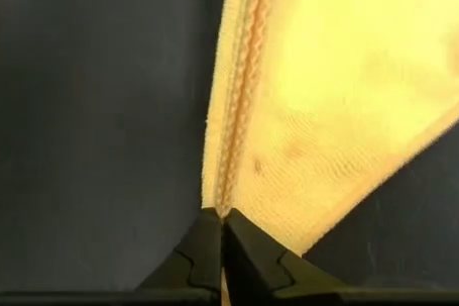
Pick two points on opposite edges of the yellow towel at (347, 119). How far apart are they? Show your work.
Real span: about 10.8 cm
Opposite edges: (208, 119), (457, 119)
Span in pixels = 457 - 208 = 249 px
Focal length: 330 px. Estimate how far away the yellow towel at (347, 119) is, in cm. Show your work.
Depth = focal length * real span / span in pixels = 330 * 10.8 / 249 = 14.3 cm
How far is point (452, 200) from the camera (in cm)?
13.0
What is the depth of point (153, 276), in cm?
6.4
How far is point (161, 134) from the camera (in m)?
0.136
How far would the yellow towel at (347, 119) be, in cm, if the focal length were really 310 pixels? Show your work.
Depth = focal length * real span / span in pixels = 310 * 10.8 / 249 = 13.4 cm
